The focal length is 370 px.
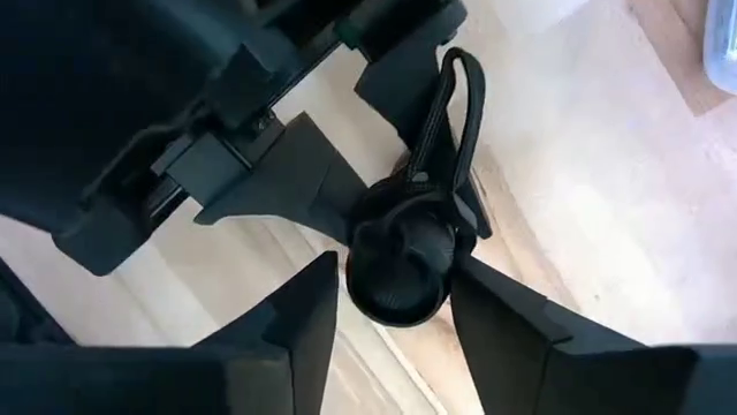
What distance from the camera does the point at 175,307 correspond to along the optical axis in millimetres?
248

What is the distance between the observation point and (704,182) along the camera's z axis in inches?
6.83

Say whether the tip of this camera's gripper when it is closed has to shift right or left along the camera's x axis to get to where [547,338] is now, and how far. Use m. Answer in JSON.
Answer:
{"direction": "right", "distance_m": 0.019}

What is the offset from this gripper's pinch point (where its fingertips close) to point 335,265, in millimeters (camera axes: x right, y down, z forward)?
(-19, -4, -13)

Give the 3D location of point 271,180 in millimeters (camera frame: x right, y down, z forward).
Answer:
(-31, -9, 121)

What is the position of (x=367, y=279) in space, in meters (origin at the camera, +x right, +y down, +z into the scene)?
(0.000, 0.020, 0.103)

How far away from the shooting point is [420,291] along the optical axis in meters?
0.101

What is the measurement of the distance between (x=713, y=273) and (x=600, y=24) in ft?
0.433

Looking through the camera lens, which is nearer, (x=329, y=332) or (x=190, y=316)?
(x=329, y=332)

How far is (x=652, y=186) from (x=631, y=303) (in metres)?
0.061

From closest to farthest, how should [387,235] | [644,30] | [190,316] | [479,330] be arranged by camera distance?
[479,330], [387,235], [644,30], [190,316]

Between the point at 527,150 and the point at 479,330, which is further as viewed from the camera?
the point at 527,150

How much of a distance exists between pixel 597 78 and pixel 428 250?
0.134 meters

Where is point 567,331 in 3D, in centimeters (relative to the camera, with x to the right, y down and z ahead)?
(3.4, 2.1, 6.3)

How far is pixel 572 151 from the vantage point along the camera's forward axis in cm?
18.2

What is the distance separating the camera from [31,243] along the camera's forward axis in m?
0.256

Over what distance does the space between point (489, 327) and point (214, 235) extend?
194 millimetres

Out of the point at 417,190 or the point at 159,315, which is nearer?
the point at 417,190

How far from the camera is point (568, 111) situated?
7.01 inches

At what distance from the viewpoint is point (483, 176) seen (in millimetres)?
193

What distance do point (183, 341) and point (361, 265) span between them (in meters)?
0.208

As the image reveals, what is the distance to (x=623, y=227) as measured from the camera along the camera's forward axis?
185 millimetres

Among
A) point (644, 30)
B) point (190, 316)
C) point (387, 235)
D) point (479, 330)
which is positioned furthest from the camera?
point (190, 316)

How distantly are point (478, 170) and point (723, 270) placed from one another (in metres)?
0.126

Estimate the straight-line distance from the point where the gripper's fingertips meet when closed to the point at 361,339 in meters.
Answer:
0.136

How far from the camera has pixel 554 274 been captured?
7.74 inches

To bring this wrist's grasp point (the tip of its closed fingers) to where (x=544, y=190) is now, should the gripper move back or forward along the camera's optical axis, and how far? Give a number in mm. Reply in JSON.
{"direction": "forward", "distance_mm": 79}
